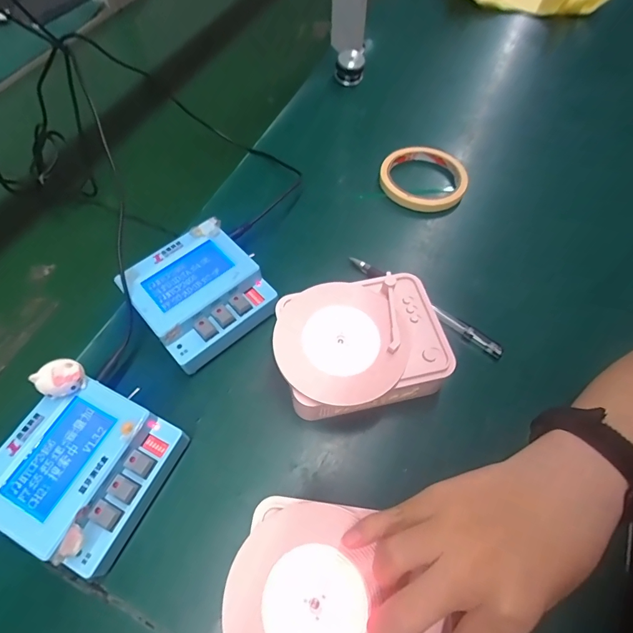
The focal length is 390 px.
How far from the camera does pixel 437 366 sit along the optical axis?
0.967ft

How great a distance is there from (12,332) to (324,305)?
0.984ft

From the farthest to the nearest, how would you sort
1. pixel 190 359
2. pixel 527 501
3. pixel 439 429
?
pixel 439 429, pixel 190 359, pixel 527 501

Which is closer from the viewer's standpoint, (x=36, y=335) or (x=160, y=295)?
(x=160, y=295)

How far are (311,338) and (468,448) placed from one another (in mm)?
166

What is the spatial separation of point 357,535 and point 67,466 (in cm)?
19.3

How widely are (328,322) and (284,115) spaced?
1.075 feet

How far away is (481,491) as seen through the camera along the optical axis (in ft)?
0.715

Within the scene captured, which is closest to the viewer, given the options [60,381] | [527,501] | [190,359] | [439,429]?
[527,501]

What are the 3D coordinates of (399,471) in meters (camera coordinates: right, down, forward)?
(0.067, 0.126, 0.318)

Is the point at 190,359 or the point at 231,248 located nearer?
the point at 190,359

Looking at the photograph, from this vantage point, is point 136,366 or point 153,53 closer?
point 136,366

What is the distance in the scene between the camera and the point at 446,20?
765 millimetres

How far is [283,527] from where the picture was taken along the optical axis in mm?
238

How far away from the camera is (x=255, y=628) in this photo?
0.213 metres

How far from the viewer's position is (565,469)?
0.220 m

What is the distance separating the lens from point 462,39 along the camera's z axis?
0.790 meters

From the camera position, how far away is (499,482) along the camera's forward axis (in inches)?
8.72

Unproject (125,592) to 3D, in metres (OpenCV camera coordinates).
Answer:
(-0.127, 0.183, 0.255)

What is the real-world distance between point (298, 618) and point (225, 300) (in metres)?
0.223

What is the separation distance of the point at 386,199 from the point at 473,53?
2.049 ft

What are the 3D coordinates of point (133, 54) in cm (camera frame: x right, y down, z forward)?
(-33.4, -47.9, 69.8)

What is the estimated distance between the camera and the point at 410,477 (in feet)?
1.033
